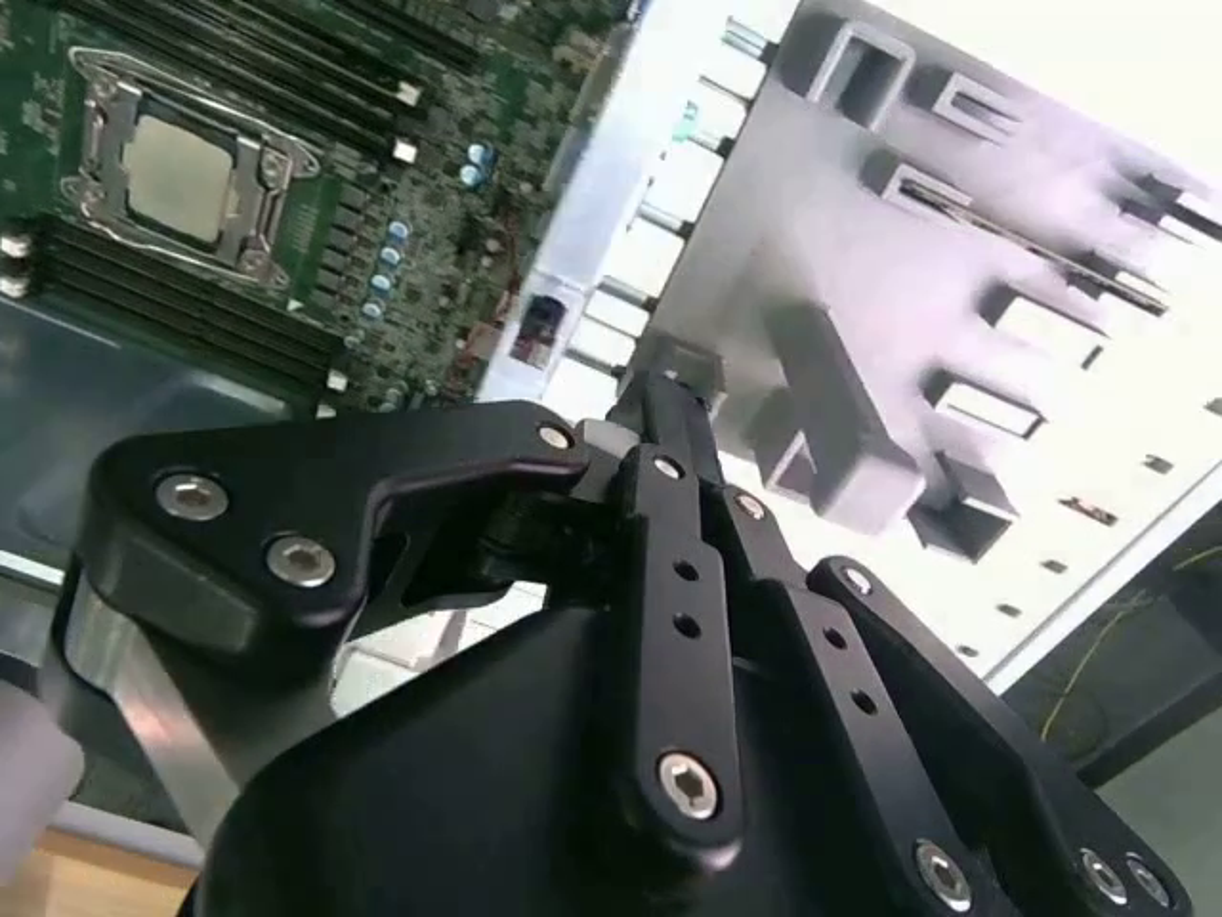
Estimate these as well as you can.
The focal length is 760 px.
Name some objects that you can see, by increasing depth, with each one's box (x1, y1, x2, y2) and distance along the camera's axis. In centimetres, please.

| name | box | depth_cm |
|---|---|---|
| metal server chassis | [44, 374, 1191, 917] | 7.3 |
| gray plastic holder | [806, 21, 916, 132] | 29.3 |
| gray plastic holder | [928, 71, 1022, 143] | 29.6 |
| green motherboard | [0, 0, 630, 411] | 32.5 |
| black memory slot | [48, 222, 340, 369] | 34.1 |
| gray plastic holder | [619, 332, 726, 416] | 36.6 |
| gray plastic holder | [909, 453, 1018, 564] | 39.3 |

